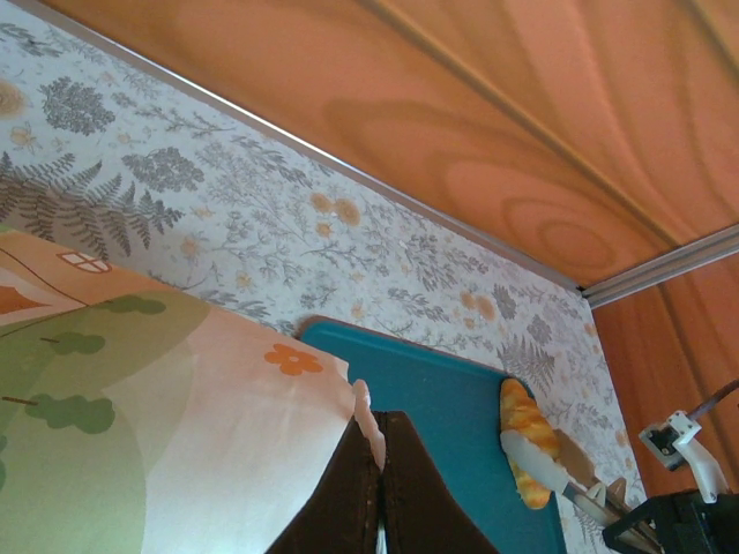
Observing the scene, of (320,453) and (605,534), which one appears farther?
(605,534)

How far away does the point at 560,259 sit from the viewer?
887mm

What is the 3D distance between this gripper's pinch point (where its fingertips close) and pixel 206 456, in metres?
0.15

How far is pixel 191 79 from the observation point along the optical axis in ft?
1.70

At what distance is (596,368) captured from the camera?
2.685 ft

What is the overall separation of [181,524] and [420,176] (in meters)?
0.57

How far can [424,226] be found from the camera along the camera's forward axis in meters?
0.67

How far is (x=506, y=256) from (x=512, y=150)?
0.688 feet

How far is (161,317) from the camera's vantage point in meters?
0.24

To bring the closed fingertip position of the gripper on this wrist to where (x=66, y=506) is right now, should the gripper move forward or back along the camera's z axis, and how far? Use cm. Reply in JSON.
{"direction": "forward", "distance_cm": 8.1}

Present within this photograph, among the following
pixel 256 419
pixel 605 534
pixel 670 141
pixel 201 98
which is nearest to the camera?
pixel 256 419

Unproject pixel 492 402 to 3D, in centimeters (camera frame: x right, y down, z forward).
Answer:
(15.9, 16.4, 58.6)

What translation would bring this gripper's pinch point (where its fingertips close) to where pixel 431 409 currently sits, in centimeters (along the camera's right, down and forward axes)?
(6.8, 11.9, 41.8)

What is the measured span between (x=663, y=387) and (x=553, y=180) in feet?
1.45

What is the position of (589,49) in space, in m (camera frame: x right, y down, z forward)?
(0.253, -0.262, 0.515)

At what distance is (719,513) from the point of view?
37.5 centimetres

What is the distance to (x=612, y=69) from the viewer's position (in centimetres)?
53.6

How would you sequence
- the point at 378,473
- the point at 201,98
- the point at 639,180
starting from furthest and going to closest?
1. the point at 639,180
2. the point at 201,98
3. the point at 378,473

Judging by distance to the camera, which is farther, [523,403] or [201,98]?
[523,403]

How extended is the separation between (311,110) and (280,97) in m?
0.04

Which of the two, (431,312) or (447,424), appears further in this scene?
(431,312)

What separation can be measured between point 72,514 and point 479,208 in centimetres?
67.9

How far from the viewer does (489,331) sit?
65.6 centimetres

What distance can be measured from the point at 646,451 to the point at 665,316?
25.3 centimetres

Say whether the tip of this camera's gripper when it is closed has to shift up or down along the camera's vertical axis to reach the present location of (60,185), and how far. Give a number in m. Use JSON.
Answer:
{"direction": "up", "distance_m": 0.108}

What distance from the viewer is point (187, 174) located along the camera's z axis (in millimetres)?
449

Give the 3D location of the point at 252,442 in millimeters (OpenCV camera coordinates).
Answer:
(-60, 84, 227)
